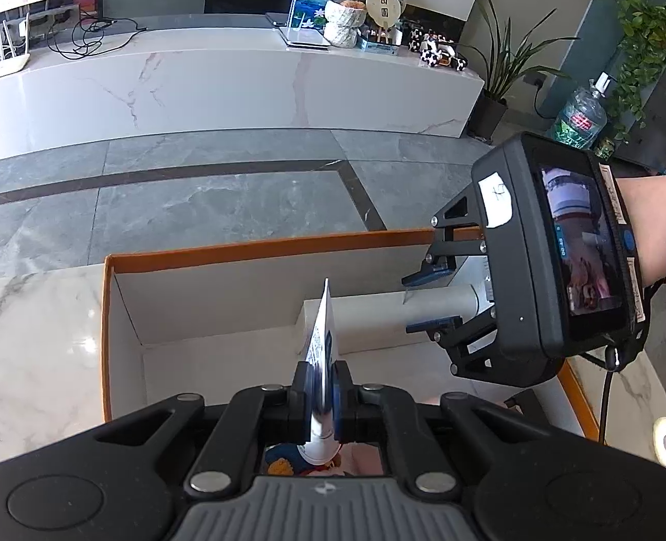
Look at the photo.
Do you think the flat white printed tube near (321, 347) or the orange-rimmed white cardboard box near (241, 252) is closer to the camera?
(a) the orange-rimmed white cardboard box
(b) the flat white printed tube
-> (b) the flat white printed tube
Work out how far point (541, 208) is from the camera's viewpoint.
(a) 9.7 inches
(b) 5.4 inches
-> (b) 5.4 inches
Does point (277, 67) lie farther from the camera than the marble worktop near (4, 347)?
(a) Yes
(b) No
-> (a) Yes
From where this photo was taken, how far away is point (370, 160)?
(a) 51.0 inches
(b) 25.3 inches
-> (a) 51.0 inches
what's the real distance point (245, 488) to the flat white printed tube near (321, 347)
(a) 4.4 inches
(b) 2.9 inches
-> (b) 2.9 inches
